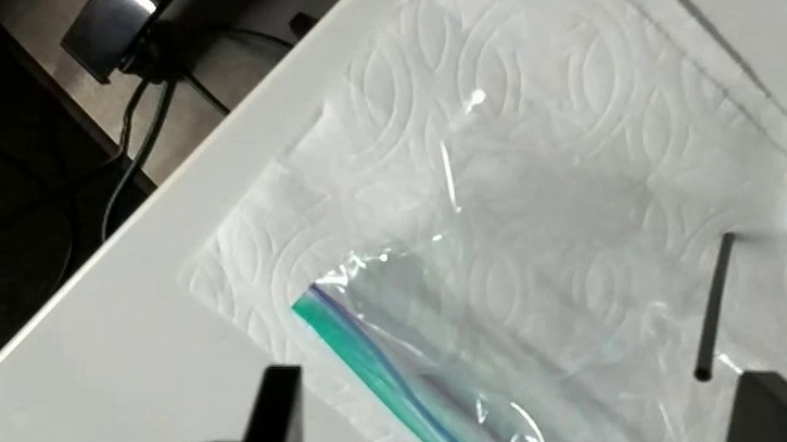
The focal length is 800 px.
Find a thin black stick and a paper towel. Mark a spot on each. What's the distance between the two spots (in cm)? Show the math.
Thin black stick: pixel (728, 237), depth ≈ 27.7 cm
Paper towel: pixel (540, 28), depth ≈ 26.5 cm
Gap across the image ≈ 9.7 cm
Depth gap = 27.7 − 26.5 = 1.2 cm
Distance = √(gap across the image² + depth gap²) = √(9.7² + 1.2²) = 9.8 cm
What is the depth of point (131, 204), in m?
1.222
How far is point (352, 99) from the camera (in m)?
0.274
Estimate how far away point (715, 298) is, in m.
0.283
